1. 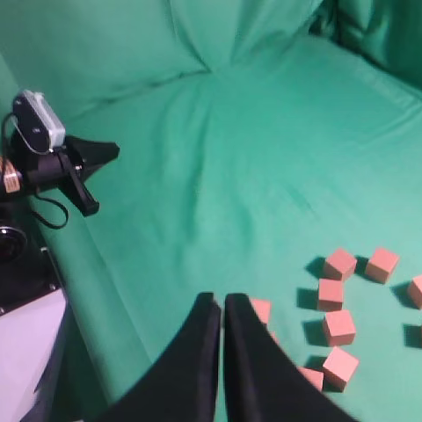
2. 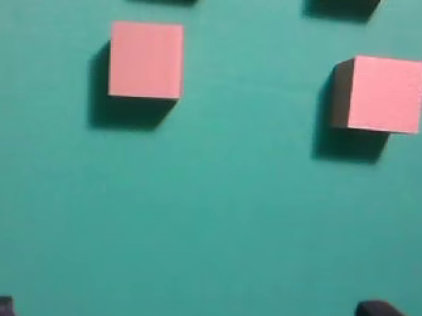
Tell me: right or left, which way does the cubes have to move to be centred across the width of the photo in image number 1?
Left.

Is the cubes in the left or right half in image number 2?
Left.

